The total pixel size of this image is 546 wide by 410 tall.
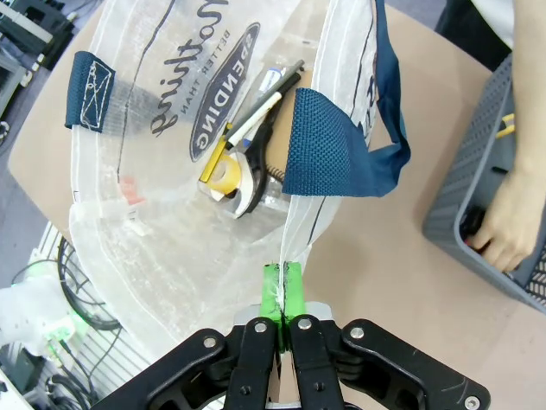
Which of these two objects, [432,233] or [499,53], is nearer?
[432,233]

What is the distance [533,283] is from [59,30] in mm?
2630

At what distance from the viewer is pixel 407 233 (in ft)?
1.249

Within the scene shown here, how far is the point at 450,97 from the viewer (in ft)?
1.252

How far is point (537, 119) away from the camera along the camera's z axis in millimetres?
236

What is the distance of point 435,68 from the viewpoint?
0.386 meters

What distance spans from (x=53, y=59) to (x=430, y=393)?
236.4 cm

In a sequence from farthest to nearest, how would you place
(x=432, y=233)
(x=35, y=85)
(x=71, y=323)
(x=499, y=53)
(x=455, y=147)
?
(x=35, y=85) → (x=71, y=323) → (x=499, y=53) → (x=455, y=147) → (x=432, y=233)

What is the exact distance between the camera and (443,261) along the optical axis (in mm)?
372

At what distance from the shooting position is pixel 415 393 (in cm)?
7.1

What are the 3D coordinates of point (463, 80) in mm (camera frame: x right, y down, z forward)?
(283, -187, 379)

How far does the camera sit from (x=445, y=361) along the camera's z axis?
0.361 m

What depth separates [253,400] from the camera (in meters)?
0.071

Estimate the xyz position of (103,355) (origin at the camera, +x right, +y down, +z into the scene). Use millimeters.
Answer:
(-374, 330, 561)

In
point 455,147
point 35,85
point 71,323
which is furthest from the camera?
point 35,85

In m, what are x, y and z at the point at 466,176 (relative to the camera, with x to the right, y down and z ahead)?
(0.206, -0.032, 0.289)

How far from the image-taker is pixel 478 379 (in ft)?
1.151

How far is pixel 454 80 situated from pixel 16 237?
2241 millimetres

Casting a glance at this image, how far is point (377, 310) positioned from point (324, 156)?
1.060 feet

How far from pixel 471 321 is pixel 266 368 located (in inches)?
16.28

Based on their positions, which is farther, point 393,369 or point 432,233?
point 432,233

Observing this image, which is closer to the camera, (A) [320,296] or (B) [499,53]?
(A) [320,296]

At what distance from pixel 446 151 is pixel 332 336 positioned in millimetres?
374
